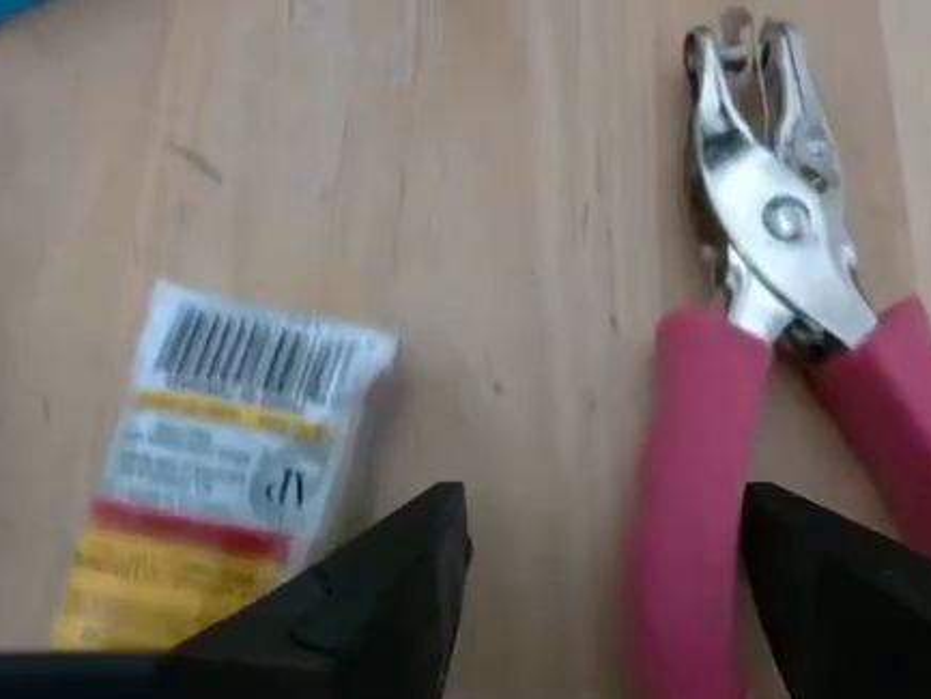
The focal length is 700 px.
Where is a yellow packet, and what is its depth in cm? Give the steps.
Location: (220, 461)
Edges: (109, 457), (334, 523)
Span in pixels = √((334 - 109)² + (523 - 457)²) = 234 px
Real span ≈ 2.7 cm
Depth = focal length · real span / span in pixels = 700 · 2.7 / 234 = 8.1 cm
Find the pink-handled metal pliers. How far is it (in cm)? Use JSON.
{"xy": [704, 431], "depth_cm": 9.6}
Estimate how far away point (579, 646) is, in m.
0.10
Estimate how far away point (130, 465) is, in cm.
8.2
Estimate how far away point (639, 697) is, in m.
0.10
